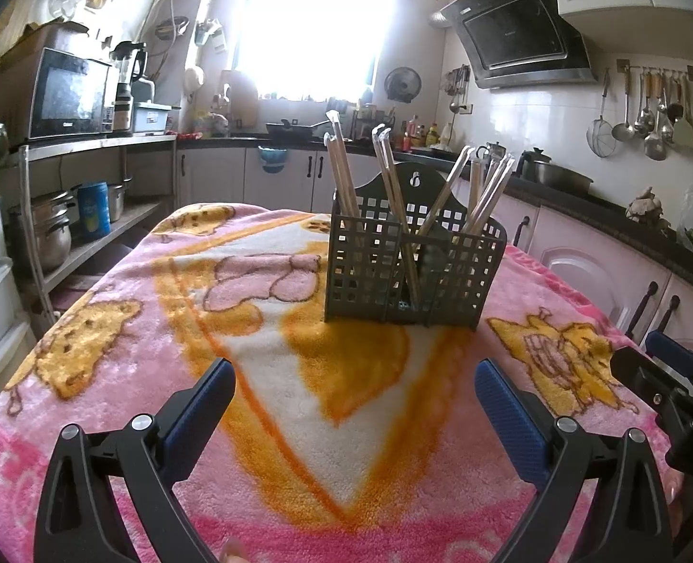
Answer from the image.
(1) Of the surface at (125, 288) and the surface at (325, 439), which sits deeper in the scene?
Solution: the surface at (125, 288)
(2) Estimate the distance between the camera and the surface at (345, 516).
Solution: 12.3 cm
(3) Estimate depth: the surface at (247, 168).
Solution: 152.8 cm
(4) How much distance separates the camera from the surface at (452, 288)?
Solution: 28.9 cm
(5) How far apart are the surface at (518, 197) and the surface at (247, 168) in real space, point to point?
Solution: 139.6 cm
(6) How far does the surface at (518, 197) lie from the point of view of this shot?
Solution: 67.6 cm
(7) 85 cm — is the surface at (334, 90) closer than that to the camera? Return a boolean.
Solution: false
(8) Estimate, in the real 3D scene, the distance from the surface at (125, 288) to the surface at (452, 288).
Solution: 38.3 cm
